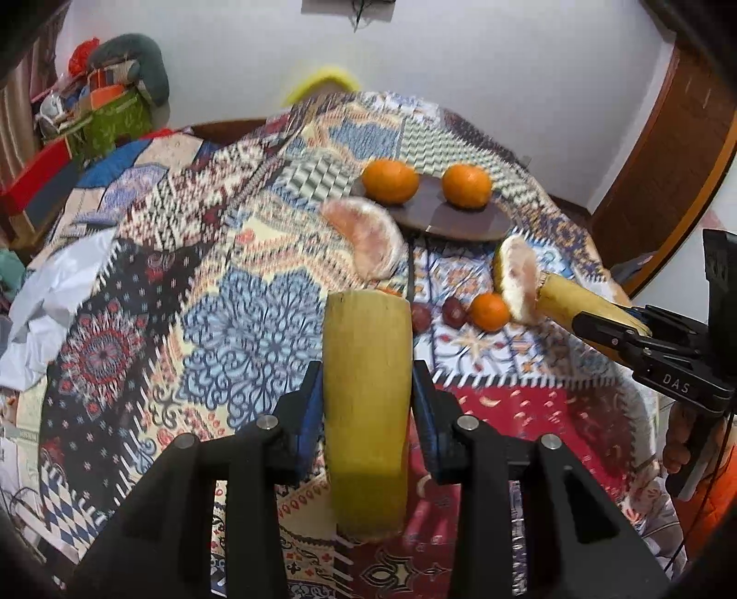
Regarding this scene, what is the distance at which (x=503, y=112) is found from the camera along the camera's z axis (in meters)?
1.211

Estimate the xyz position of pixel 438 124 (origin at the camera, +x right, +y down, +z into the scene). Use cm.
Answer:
(14.7, -36.8, 51.0)

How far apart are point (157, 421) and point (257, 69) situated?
4.851 ft

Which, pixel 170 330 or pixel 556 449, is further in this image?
pixel 170 330

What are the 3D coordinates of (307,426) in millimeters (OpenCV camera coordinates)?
(-19, 40, 79)

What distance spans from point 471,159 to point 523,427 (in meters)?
0.472

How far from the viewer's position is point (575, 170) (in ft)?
4.895

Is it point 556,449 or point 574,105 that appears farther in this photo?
point 574,105

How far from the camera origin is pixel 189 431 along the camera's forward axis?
12.3 centimetres

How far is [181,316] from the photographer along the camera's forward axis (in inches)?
6.30

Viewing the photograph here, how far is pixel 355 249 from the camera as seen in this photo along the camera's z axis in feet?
0.781

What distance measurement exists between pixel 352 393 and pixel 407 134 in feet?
1.609

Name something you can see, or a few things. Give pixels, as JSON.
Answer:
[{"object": "wooden door", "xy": [667, 174]}]

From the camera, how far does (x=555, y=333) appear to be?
0.710 ft

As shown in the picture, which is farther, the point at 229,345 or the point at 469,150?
the point at 469,150

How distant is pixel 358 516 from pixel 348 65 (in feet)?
4.910

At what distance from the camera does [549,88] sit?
103.1 centimetres

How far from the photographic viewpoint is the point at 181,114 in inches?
40.32
